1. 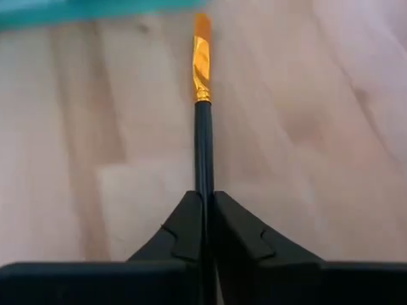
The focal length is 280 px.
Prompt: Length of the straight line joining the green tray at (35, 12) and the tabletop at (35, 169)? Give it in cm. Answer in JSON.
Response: {"result_cm": 6.7}

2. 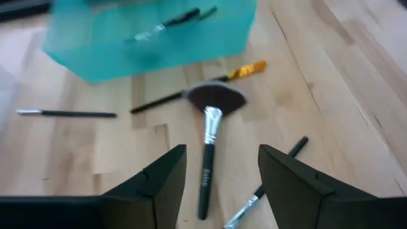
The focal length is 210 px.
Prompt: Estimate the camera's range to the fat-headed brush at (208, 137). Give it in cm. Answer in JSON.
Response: {"result_cm": 22.7}

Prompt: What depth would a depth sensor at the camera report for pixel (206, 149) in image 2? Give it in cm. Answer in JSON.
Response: {"result_cm": 22.1}

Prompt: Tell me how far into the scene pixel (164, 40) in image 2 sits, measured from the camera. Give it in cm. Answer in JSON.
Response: {"result_cm": 24.3}

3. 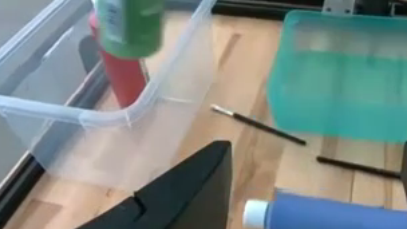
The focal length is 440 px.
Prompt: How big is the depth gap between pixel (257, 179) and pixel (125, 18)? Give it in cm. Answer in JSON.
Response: {"result_cm": 17.3}

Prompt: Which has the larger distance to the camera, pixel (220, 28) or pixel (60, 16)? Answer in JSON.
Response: {"result": "pixel (220, 28)"}

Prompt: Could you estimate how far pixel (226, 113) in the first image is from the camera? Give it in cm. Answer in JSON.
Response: {"result_cm": 10.3}

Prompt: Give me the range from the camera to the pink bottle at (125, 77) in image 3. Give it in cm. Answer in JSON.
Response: {"result_cm": 51.7}

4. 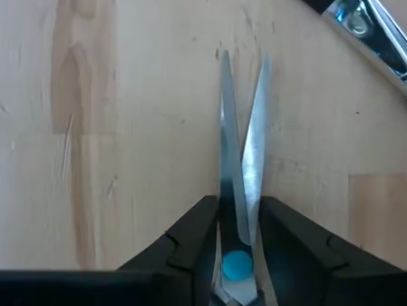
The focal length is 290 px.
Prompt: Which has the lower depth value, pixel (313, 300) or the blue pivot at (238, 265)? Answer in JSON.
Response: {"result": "pixel (313, 300)"}

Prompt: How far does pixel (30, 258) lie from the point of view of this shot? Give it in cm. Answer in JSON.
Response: {"result_cm": 10.1}

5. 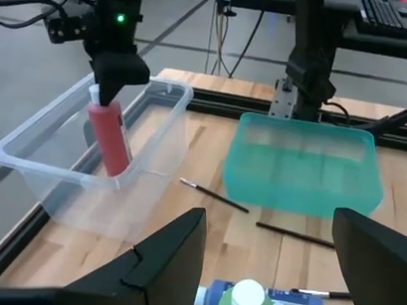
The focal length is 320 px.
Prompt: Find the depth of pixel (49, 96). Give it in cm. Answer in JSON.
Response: {"result_cm": 249.0}

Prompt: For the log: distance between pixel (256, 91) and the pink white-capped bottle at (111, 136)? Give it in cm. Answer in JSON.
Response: {"result_cm": 41.3}

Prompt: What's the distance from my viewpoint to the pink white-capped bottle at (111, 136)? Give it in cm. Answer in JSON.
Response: {"result_cm": 53.2}

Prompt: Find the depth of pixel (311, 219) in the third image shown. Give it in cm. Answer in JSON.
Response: {"result_cm": 39.6}

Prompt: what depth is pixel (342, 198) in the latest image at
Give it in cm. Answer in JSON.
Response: {"result_cm": 47.7}

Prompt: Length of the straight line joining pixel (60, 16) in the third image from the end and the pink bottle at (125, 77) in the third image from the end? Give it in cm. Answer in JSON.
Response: {"result_cm": 11.6}

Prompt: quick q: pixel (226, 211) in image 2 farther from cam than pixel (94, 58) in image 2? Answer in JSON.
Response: {"result": false}

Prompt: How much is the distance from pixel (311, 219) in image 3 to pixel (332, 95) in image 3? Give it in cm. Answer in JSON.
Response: {"result_cm": 23.1}

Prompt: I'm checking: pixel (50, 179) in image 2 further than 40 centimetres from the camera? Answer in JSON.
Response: {"result": false}

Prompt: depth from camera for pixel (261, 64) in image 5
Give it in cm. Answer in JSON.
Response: {"result_cm": 283.9}

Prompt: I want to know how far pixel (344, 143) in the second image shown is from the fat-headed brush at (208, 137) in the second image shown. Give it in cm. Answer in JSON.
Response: {"result_cm": 14.3}

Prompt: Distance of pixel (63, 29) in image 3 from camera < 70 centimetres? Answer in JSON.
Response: {"result": true}

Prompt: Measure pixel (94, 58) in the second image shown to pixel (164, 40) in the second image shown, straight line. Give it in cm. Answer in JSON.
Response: {"result_cm": 8.9}

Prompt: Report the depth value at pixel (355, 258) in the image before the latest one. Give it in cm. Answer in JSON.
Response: {"result_cm": 6.1}

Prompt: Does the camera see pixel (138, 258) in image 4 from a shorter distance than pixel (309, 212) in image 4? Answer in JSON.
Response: {"result": true}

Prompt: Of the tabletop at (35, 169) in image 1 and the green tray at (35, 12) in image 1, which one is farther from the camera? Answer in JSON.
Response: {"result": "green tray"}

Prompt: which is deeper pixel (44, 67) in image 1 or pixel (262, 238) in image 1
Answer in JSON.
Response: {"result": "pixel (44, 67) in image 1"}

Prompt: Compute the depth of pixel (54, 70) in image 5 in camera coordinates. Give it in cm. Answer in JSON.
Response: {"result_cm": 279.8}

